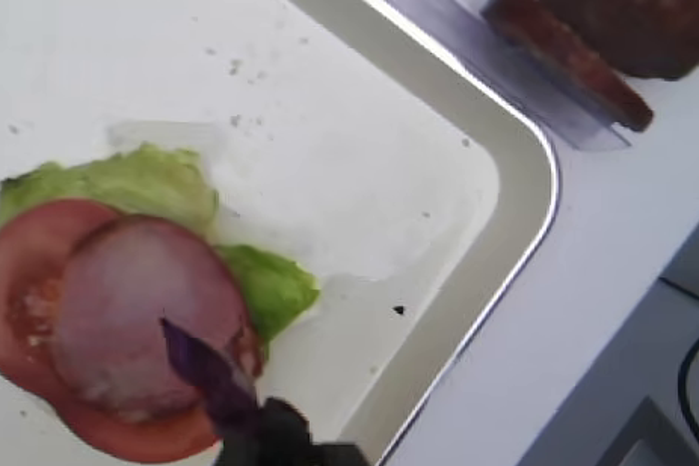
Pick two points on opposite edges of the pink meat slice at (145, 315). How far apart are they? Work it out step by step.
Actual size ≈ 6.0 cm
Opposite edges: (77, 395), (206, 245)
Apparent size = √((206 - 77)² + (395 - 245)²) = 198 px
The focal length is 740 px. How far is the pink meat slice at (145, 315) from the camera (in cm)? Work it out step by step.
Distance from the camera = focal length × actual size / apparent size = 740 × 6.0 / 198 = 22.4 cm
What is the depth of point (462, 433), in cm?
28.8
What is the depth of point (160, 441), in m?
0.242
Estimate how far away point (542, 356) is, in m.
0.284
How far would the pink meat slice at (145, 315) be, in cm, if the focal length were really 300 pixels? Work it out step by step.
Distance from the camera = focal length × actual size / apparent size = 300 × 6.0 / 198 = 9.1 cm
